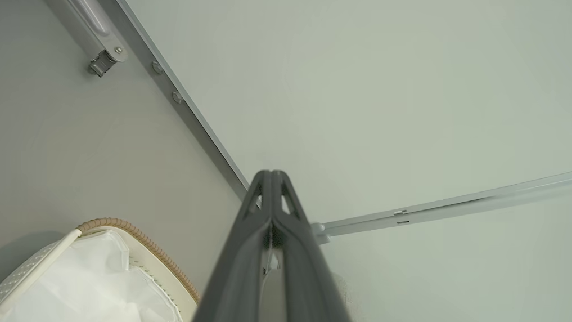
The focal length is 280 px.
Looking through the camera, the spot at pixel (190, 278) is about 643 mm away.
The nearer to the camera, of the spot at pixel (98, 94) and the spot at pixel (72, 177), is the spot at pixel (72, 177).
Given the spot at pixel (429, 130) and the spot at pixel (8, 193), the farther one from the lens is the spot at pixel (429, 130).
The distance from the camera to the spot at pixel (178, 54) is 637 mm.
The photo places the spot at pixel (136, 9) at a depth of 585 mm.
